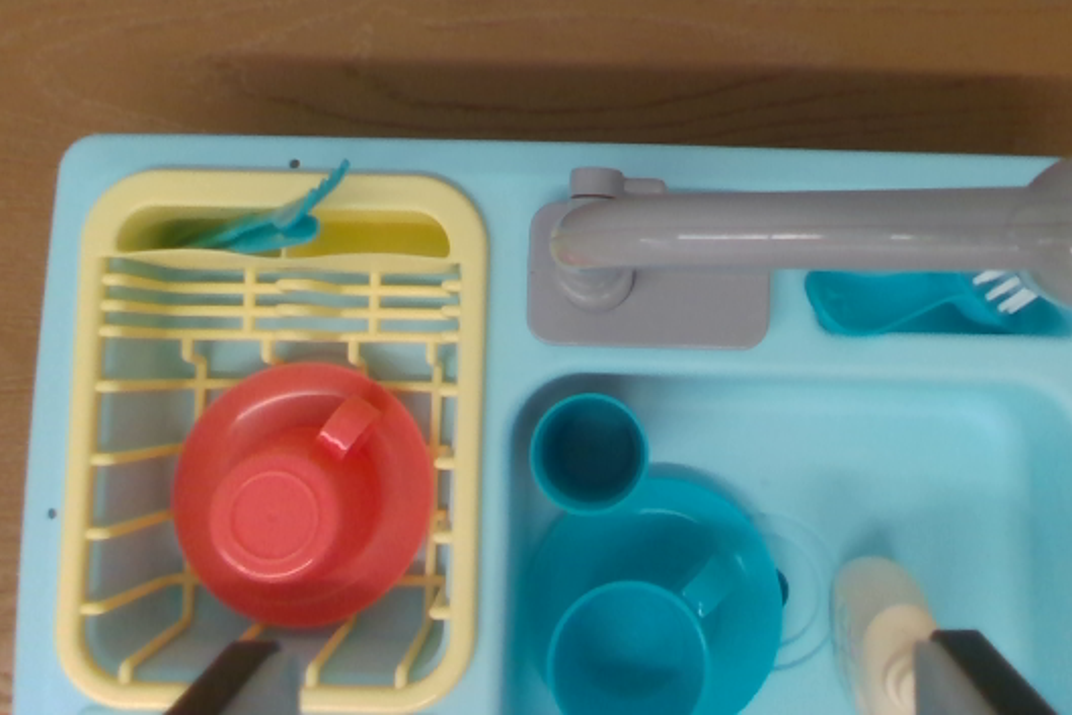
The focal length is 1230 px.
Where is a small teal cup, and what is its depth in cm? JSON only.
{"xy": [590, 452], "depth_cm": 48.3}
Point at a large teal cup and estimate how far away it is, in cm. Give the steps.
Location: (655, 594)
Edge pixels: (552, 638), (706, 638)
Apparent size = 706 - 552 = 154 px
True size ~ 5.6 cm
Distance from the camera = focal length * true size / apparent size = 1230 * 5.6 / 154 = 44.7 cm
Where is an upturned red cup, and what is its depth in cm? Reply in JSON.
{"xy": [300, 497], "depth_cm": 43.9}
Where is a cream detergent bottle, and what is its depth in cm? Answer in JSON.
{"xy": [880, 620], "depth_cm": 41.1}
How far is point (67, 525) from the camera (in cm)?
42.6
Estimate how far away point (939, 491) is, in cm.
49.6
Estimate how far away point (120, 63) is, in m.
0.556
